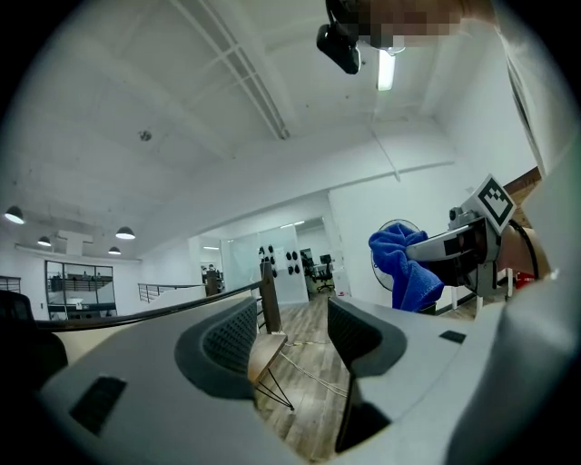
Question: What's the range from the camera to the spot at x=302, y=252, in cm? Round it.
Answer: 433

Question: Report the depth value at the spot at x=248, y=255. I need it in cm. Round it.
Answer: 429

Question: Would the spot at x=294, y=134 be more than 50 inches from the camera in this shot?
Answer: yes

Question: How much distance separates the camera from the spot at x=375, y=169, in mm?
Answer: 1732

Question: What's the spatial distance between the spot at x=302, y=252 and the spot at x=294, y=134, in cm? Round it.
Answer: 324

